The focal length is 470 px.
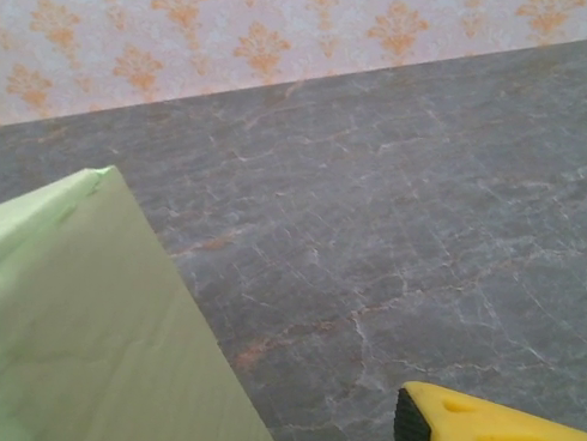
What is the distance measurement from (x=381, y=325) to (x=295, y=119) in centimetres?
25.0

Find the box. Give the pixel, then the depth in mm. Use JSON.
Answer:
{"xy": [104, 340], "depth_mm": 61}

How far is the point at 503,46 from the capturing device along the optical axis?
47.7 centimetres

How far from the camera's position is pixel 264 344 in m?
0.256

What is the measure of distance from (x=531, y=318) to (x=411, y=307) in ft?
0.197

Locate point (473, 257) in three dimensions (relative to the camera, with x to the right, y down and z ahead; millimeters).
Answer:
(107, 22, 277)

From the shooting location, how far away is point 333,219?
1.067ft

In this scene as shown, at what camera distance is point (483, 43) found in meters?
0.477

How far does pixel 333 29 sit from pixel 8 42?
1.181 feet

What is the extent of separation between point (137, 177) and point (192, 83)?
0.165 m

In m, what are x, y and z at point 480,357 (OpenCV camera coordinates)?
(0.092, 0.067, 0.228)

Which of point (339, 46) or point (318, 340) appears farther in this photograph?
point (339, 46)

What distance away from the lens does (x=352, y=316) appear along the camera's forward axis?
26.0 centimetres

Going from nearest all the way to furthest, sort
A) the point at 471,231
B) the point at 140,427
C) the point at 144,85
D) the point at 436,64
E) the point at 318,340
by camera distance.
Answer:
1. the point at 140,427
2. the point at 318,340
3. the point at 471,231
4. the point at 436,64
5. the point at 144,85

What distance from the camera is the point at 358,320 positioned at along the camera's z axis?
0.844 feet

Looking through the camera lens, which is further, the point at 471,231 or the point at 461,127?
the point at 461,127

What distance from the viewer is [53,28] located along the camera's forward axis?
1.649 feet

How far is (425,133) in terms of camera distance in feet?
1.269
